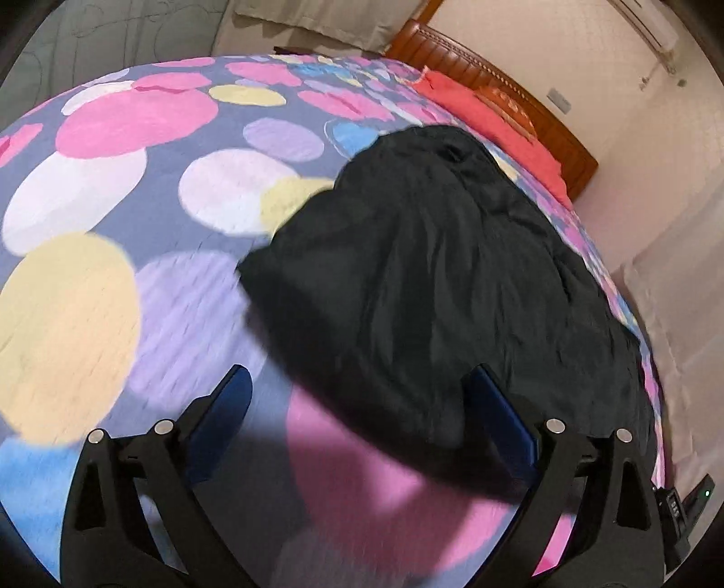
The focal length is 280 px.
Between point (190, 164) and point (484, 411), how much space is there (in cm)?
21.7

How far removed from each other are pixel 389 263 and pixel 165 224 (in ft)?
0.390

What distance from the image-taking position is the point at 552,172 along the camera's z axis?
102.9cm

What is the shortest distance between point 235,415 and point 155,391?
0.115 feet

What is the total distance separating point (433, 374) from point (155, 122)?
27.8cm

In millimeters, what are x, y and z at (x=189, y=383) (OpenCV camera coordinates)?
(-67, 35, 89)

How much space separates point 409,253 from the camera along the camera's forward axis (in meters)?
0.130

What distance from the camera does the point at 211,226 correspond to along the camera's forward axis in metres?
0.131

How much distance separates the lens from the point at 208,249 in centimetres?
12.4

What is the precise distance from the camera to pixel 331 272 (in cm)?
10.8

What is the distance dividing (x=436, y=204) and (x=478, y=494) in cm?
16.8

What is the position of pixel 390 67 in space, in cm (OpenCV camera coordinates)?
(13.2, -112.7, 104.7)

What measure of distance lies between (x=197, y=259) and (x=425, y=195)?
0.133 metres

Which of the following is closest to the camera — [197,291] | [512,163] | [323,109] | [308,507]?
[308,507]

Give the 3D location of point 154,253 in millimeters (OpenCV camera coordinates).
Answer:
(-102, -20, 107)

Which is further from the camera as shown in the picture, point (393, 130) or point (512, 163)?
point (512, 163)

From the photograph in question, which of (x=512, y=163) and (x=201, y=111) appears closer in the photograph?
(x=201, y=111)

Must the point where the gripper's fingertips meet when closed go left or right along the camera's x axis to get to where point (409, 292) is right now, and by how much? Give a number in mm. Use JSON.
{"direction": "right", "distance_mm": 20}

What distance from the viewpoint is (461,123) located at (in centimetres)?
89.5

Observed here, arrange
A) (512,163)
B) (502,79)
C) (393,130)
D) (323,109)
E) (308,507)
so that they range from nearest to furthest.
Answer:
(308,507) < (323,109) < (393,130) < (512,163) < (502,79)

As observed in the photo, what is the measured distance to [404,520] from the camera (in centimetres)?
9.1

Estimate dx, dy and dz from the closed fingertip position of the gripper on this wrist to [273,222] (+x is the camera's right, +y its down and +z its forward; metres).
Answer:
(-0.052, -0.076, 0.023)

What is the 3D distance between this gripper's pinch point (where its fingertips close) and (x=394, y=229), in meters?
0.069

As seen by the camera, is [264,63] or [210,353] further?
[264,63]

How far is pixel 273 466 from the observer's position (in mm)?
87

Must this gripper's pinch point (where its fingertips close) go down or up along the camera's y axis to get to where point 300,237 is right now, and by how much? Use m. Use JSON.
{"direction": "up", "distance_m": 0.059}

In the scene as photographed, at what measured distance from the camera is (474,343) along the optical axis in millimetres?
118
